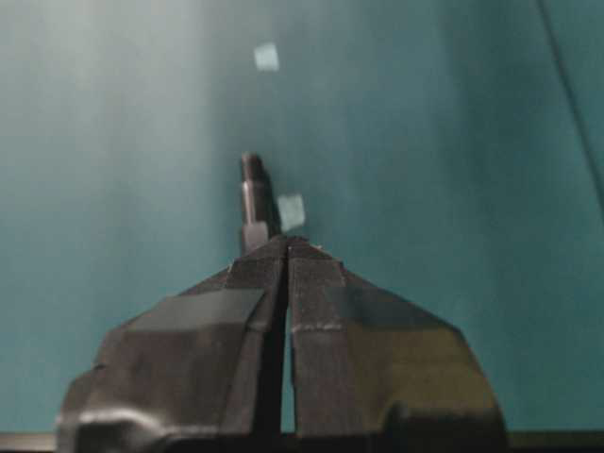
- the shaft seen at <253, 210> further than 62 centimeters from cam
Answer yes or no.
- no
- Find out if the spot at <155, 106> is farther than 70 centimeters from the camera
Answer yes or no.
- no
- Depth to the spot at <279, 27>, please.
- approx. 32.9 centimeters
- Let me know whether the spot at <171, 101> is farther from the camera than 50 centimeters. Answer yes or no.
- no
- Find the distance between the spot at <327, 176> and the camera.
- approx. 30.5 centimeters
- How far is the spot at <327, 176> to the shaft seen at <253, 210>?
- approx. 4.1 centimeters
- how far apart the spot at <279, 27> and the spot at <155, 106>
- approx. 7.9 centimeters
